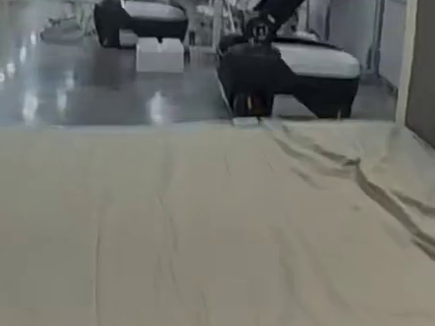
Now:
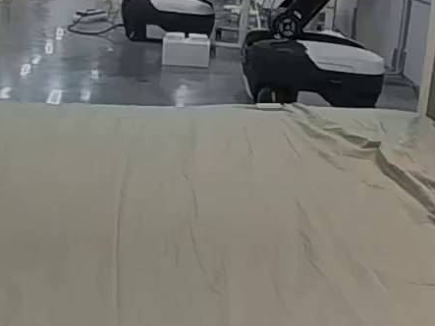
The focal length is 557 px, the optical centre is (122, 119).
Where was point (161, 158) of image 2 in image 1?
[139, 185]
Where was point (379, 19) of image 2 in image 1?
[352, 19]
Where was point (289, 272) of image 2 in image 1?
[272, 306]
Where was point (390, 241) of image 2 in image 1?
[373, 266]
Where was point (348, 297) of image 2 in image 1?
out of view
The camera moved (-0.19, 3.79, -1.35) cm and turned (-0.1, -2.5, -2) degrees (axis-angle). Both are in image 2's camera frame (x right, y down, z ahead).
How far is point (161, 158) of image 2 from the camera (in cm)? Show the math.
Same point in image 1: (139, 185)
Lens distortion: small
Without the rotation = (139, 185) rotated by (0.1, 2.5, 2) degrees = (161, 185)
Shift in y = 185 − 158 = 27 px
Pixels from centre = 185 − 119 = 66 px
Depth = (focal length × move down − pixels from centre × move ahead) ÷ shift = (557 × 3.79 − 66 × (-1.35)) ÷ 27 = (2111.03 − (-89.1)) ÷ 27 = 2200.13 ÷ 27 = 81.5 cm
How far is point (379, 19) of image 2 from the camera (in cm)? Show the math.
Same point in image 1: (352, 19)
Lens distortion: too large to triangulate
Estimated depth ≈ 367.9 cm
